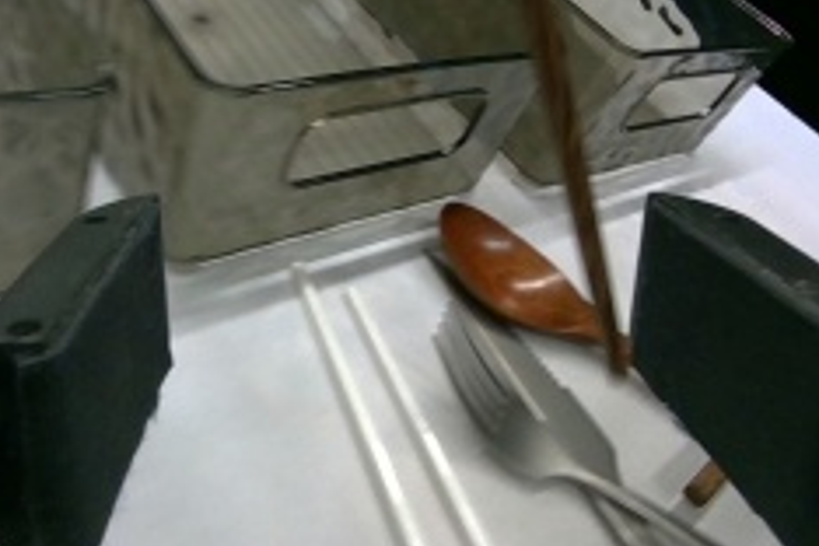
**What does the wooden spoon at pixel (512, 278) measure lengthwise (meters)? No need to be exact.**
It comes to about 0.07 m.

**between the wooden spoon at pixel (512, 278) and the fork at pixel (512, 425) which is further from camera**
I think the wooden spoon.

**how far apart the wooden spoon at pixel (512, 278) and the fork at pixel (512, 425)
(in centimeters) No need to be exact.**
Straight line: 6 cm.

